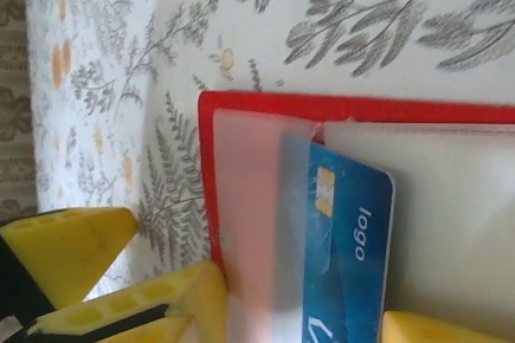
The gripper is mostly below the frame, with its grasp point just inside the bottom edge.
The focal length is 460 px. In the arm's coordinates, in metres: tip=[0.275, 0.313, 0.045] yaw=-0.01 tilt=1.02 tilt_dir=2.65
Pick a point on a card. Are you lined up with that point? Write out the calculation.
Card: pixel (343, 279)
Going straight down, the gripper lands at: (372, 311)
Offset right in the picture ≈ -0.010 m
Offset up in the picture ≈ 0.005 m
Picture right, in the arm's axes = (cos(yaw), sin(yaw)) = (cos(-0.01), sin(-0.01)) = (1.000, -0.010)
Picture up, in the arm's axes = (-sin(yaw), cos(yaw)) = (0.010, 1.000)
Move = offset right × picture right + offset up × picture up = -0.010 × (1.000, -0.010) + 0.005 × (0.010, 1.000) = (-0.010, 0.005) m
New position = tip + move = (0.275, 0.313) + (-0.010, 0.005) = (0.265, 0.318) m
Length of the move = √((-0.010)² + 0.005²) = 0.011 m
Lined up (within 0.02 m)? 0.011 < 0.02, so yes
